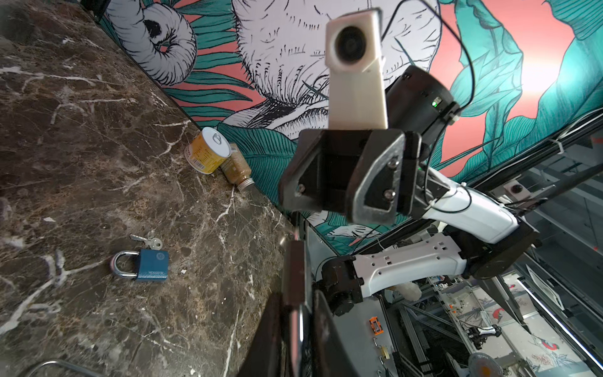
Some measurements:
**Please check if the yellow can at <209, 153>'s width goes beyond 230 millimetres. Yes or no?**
no

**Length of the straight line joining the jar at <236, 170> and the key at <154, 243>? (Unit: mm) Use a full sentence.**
The distance separating the jar at <236, 170> and the key at <154, 243> is roughly 238 millimetres.

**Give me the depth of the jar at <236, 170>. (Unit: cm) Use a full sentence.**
The distance from the camera to the jar at <236, 170> is 50.6 centimetres.

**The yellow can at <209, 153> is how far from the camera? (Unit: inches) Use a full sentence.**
The yellow can at <209, 153> has a depth from the camera of 17.1 inches.

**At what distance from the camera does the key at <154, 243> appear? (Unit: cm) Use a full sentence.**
The camera sees the key at <154, 243> at a depth of 30.2 centimetres.

